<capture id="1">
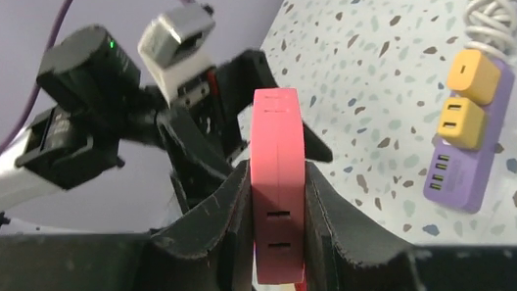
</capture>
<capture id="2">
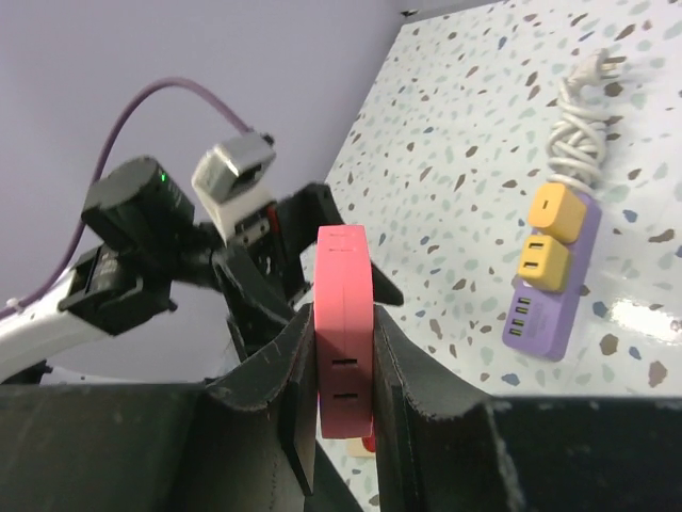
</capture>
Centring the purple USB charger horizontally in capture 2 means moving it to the left.
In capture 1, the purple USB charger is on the right.
